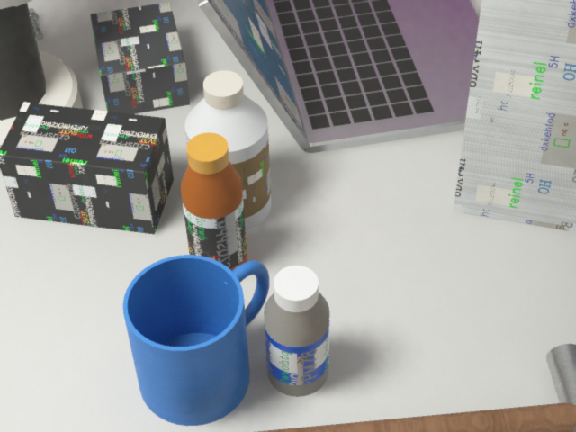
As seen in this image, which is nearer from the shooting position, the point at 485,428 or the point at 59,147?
the point at 485,428

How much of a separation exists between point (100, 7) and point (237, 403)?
1.634 feet

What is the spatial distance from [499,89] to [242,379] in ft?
0.927

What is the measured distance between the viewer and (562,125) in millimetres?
817

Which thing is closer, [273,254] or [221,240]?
[221,240]

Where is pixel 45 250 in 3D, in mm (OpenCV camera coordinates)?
(-198, 28, 894)

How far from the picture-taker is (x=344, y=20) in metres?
1.069

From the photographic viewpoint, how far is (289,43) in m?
1.047

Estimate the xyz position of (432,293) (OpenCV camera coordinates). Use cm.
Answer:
(11.3, 6.1, 85.7)

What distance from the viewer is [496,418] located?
0.751m

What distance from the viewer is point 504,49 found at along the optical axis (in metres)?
0.779

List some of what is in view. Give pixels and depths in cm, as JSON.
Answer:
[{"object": "bottle", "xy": [213, 202], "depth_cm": 80.0}, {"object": "bolt", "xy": [36, 24], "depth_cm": 107.9}]

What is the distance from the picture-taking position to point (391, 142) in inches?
38.25

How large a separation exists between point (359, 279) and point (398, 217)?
2.93 inches

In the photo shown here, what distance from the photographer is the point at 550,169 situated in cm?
85.2

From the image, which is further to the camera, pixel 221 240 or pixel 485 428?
pixel 221 240

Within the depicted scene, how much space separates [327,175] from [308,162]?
0.023 metres

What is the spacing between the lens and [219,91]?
82.0 cm
